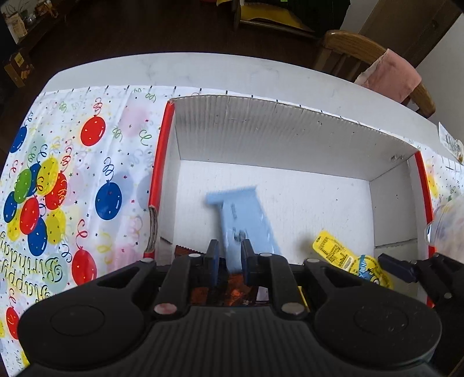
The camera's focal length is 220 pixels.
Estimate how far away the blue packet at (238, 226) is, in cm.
23.3
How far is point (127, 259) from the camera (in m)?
0.214
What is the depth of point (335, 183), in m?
0.274
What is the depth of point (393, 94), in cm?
49.7
